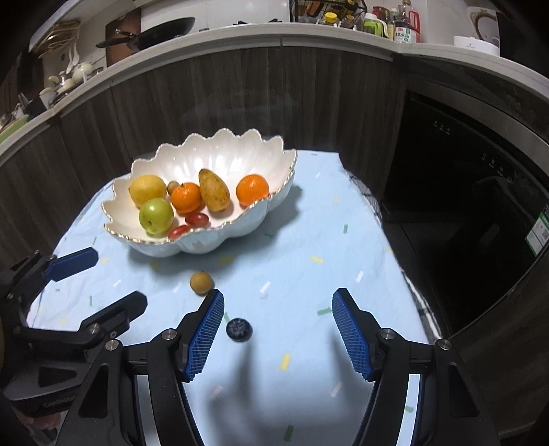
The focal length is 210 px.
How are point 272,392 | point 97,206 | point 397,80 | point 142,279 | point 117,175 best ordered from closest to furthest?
point 272,392 < point 142,279 < point 97,206 < point 397,80 < point 117,175

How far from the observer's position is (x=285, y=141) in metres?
0.644

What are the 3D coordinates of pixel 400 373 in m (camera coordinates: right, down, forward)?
(0.041, 0.046, 0.051)

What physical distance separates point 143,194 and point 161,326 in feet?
0.622

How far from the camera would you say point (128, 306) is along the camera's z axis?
10.4cm

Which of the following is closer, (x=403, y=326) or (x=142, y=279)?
(x=403, y=326)

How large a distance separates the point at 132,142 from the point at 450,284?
1.131 metres

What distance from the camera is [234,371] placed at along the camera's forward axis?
14.6 cm

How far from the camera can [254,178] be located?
0.265 metres

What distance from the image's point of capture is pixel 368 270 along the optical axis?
0.674 ft

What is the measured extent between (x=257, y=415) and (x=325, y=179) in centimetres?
32.5

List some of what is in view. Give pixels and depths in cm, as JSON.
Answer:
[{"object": "pale blue speckled cloth", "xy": [308, 240], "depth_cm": 24.2}, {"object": "dark blue berry", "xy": [239, 329], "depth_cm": 16.4}]

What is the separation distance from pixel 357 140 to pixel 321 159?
376 millimetres

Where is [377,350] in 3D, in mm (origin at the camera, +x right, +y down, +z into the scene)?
(39, 43, 67)

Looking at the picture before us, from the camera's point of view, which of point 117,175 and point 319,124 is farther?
point 117,175

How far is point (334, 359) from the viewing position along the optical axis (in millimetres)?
149

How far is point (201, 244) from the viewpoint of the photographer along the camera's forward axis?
188mm

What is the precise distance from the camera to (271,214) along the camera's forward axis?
0.275 metres
